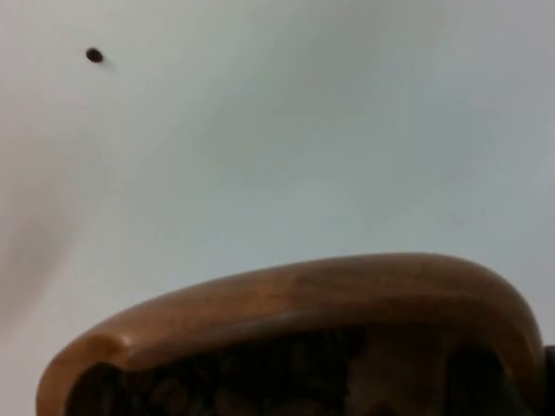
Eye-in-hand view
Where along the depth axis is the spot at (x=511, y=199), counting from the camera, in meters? Maybe 0.380 meters.
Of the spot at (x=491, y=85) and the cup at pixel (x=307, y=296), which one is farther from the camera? The more distant is the spot at (x=491, y=85).
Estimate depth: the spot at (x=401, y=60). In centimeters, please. Depth: 38.0 centimeters.
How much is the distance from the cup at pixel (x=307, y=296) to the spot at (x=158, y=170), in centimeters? It comes to 28.1 centimeters.
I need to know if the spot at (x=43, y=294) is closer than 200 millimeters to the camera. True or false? False.
